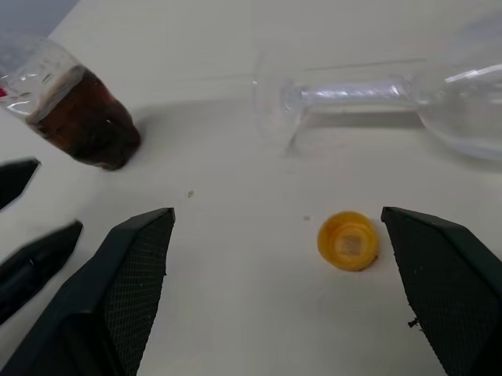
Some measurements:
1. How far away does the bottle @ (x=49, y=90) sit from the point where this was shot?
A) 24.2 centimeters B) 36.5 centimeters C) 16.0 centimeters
A)
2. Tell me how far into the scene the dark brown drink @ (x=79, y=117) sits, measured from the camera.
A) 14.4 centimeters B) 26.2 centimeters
B)
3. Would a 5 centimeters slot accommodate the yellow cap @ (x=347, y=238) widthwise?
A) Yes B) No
A)
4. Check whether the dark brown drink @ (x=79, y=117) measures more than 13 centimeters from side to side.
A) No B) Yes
A)
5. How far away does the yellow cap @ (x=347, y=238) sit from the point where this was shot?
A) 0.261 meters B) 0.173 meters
B)
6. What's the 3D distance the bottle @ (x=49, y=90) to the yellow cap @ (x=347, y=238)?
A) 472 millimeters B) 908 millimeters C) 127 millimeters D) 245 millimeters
D)
